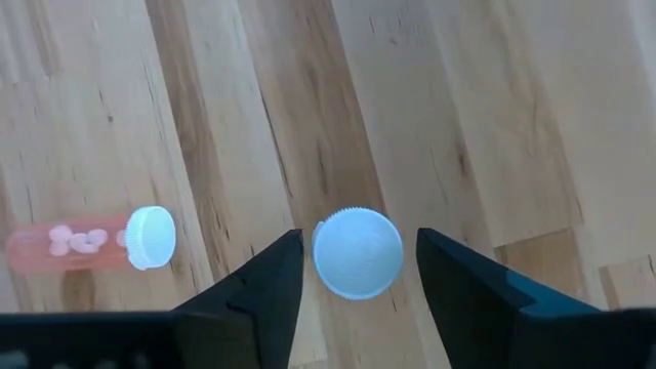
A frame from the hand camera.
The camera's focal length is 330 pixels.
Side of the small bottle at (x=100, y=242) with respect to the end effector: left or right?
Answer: left
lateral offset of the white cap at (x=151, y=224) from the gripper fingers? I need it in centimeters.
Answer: left by 8.9
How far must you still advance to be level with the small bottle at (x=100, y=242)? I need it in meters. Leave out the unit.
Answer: 0.039
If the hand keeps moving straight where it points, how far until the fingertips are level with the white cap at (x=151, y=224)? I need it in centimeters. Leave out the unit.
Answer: 3.0
